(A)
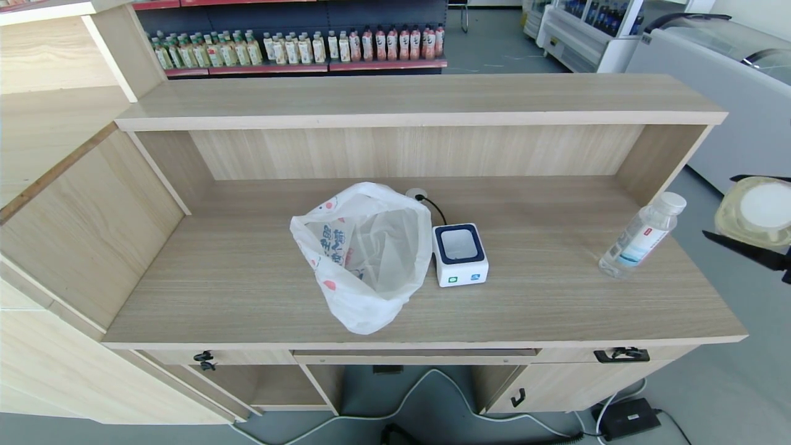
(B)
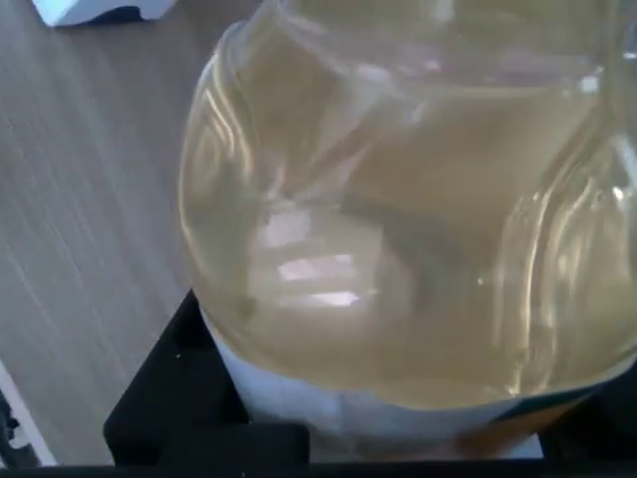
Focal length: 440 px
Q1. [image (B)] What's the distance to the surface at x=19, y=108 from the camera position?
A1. 32.2 cm

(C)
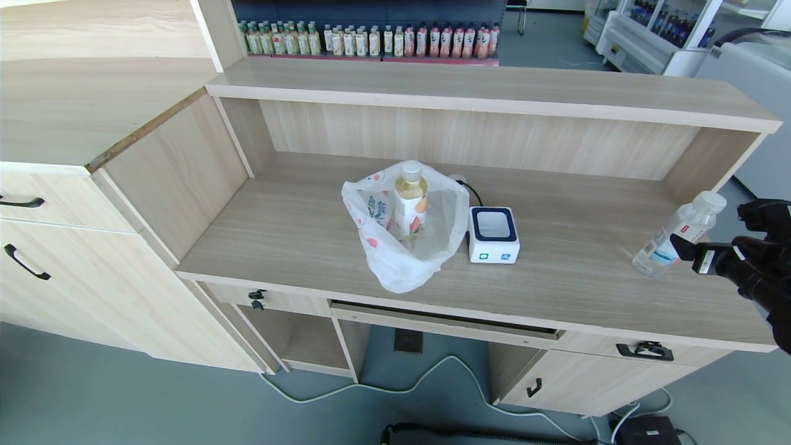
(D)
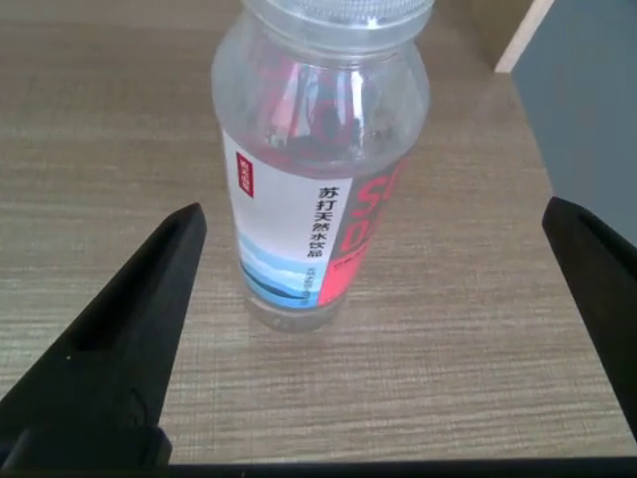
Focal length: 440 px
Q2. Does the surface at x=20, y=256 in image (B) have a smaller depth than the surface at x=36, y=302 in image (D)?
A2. nope

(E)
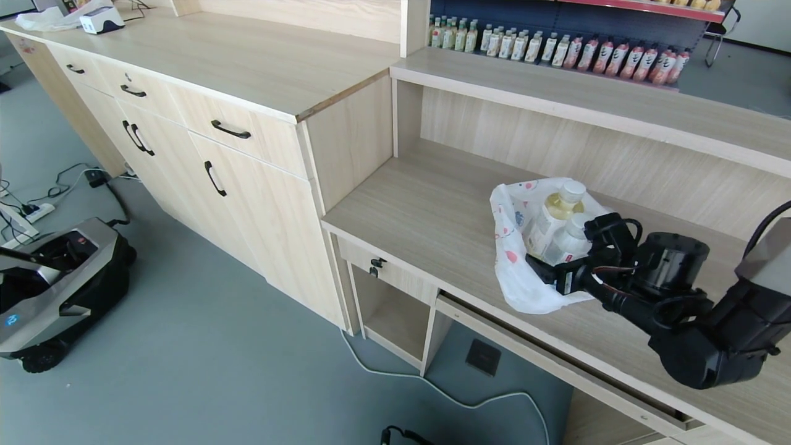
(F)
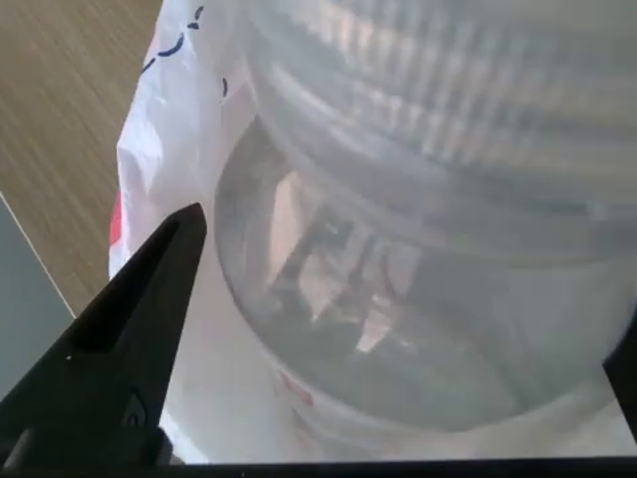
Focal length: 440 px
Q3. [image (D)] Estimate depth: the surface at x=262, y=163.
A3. 10.8 cm

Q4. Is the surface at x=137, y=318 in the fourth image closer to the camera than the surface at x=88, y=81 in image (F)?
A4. yep

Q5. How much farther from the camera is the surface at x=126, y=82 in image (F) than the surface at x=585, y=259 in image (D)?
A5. 19.5 cm

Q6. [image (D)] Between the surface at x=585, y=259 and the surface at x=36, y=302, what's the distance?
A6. 25.5 cm

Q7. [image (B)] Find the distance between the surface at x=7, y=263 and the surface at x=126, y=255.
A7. 8.4 cm

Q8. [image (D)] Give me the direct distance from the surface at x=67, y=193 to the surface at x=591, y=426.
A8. 33.8 cm

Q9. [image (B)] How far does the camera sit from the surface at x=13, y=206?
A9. 31.0 cm

